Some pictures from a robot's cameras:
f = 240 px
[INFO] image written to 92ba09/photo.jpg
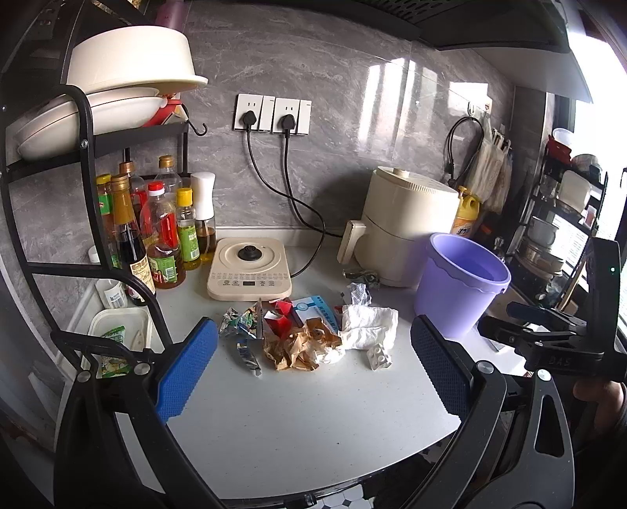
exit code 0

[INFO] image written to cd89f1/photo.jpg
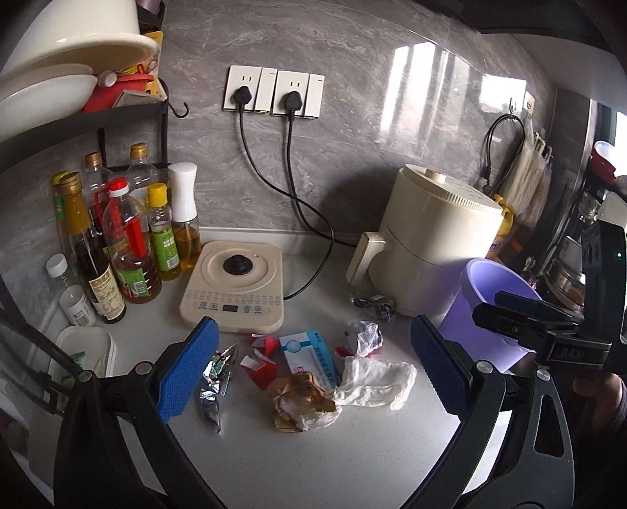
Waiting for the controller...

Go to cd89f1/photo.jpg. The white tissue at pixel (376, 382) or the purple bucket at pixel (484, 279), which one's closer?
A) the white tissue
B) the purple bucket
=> A
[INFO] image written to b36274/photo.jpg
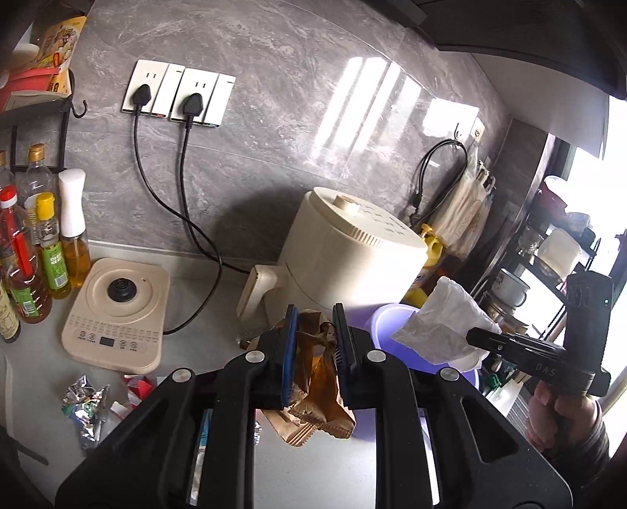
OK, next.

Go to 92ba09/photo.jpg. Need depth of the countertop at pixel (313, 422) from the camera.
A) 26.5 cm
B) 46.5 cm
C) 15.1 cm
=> A
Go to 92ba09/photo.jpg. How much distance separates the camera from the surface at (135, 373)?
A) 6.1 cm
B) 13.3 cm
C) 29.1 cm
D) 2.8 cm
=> A
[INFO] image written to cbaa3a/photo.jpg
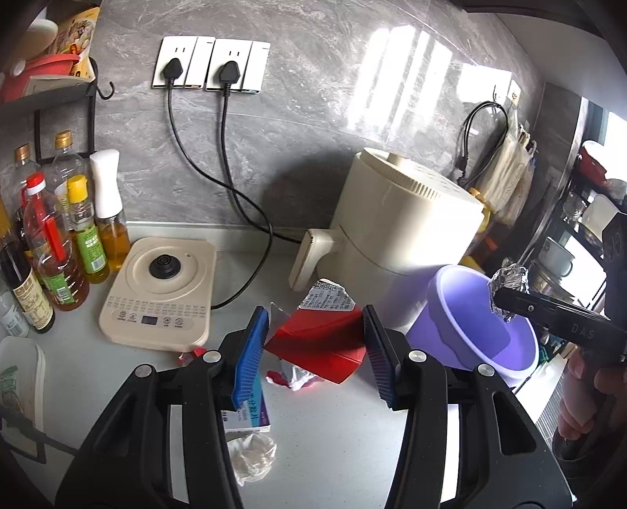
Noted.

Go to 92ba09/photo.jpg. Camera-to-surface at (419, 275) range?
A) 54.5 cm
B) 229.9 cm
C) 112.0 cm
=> A
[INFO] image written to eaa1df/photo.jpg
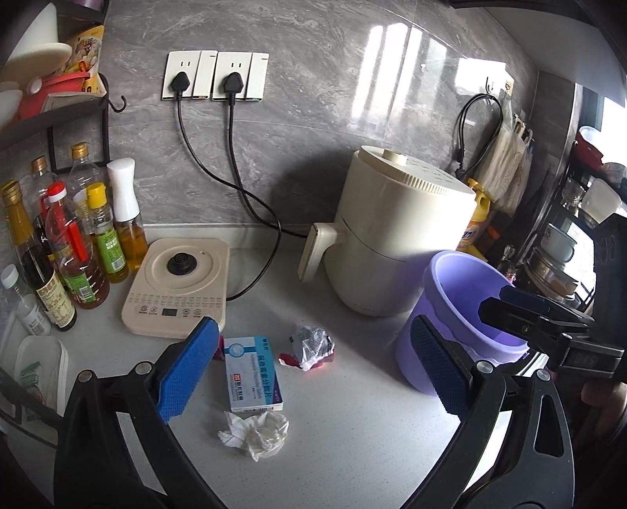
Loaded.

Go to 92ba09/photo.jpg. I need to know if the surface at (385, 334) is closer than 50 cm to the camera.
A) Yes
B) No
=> A
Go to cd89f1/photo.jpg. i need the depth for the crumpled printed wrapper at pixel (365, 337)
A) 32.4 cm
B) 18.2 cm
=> A
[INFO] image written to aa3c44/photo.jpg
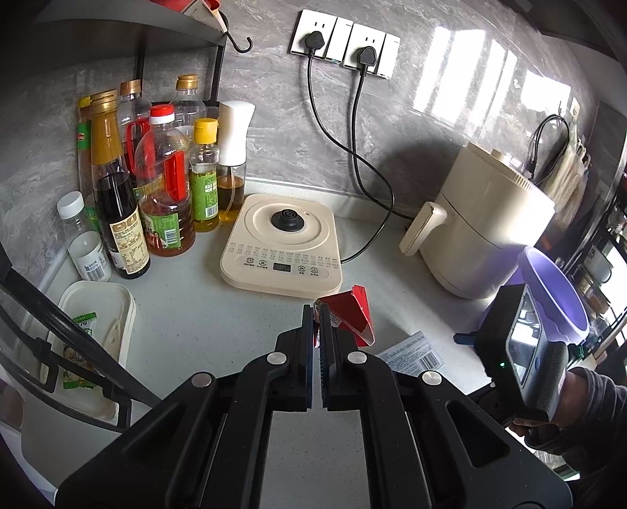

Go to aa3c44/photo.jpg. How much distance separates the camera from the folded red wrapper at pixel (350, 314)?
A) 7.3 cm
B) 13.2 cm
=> B
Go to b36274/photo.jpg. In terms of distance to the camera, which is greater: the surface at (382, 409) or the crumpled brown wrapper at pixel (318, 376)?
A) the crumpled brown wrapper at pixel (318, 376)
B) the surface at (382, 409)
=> A
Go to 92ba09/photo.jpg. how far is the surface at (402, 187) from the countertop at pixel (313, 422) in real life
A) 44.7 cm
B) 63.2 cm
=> A
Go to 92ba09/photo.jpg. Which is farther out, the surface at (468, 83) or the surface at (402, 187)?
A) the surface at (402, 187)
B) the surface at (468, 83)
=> B
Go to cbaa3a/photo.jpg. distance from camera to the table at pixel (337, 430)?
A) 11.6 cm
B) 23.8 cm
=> B
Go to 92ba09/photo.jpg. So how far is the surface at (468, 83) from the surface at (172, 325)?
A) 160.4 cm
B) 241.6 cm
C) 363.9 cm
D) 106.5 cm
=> D
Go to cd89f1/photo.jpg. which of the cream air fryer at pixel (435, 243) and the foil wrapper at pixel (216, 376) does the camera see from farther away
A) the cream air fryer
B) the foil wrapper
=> A
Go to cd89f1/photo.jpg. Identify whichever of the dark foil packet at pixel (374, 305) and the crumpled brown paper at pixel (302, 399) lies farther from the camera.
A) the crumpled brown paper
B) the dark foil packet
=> B
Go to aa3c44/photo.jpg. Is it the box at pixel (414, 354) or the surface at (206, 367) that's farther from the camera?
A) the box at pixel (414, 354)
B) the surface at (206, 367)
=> A
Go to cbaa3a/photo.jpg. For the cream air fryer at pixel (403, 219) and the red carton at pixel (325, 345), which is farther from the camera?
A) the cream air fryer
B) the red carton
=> A
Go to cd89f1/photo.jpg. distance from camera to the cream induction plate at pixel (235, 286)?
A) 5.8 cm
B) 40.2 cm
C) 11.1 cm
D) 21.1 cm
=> B
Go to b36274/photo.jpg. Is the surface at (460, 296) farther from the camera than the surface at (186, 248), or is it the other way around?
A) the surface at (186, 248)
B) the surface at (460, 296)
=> A
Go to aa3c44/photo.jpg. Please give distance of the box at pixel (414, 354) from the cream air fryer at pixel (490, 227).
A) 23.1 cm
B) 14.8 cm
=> A
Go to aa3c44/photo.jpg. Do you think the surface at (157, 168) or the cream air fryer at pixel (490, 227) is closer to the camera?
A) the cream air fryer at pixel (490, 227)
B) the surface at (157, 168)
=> B
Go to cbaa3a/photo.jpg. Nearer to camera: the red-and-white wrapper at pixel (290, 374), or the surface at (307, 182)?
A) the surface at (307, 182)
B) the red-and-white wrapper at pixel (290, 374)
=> B
